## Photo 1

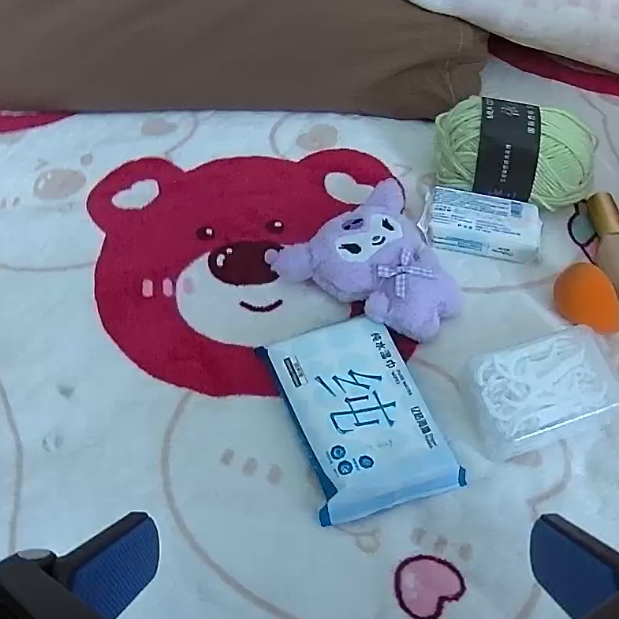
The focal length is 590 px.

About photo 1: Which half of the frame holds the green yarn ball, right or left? right
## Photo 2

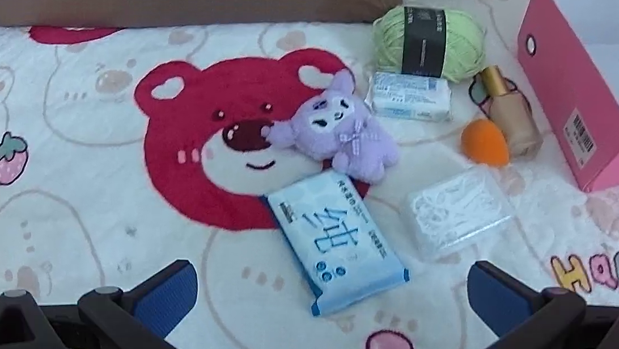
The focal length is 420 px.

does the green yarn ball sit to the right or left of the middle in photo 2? right
